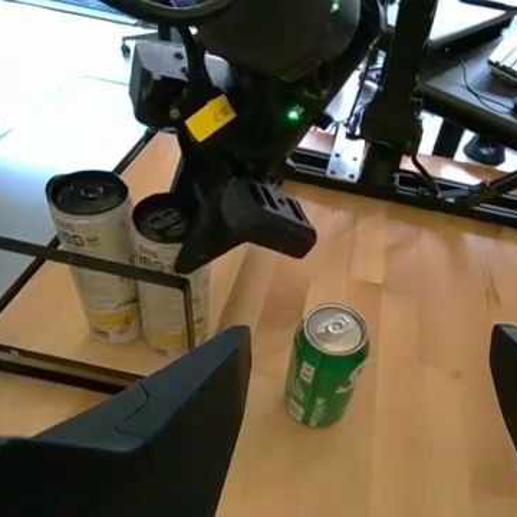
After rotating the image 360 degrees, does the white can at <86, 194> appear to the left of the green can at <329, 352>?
yes
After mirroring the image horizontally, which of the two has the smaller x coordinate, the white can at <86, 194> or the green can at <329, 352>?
the green can
